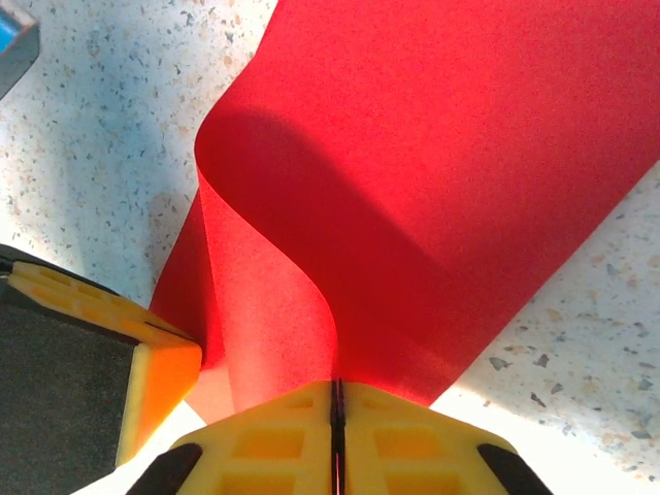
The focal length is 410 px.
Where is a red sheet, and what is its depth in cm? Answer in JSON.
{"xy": [406, 160], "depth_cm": 9.9}
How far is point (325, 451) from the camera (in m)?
0.06
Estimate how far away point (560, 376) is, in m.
0.09
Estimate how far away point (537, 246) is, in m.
0.09
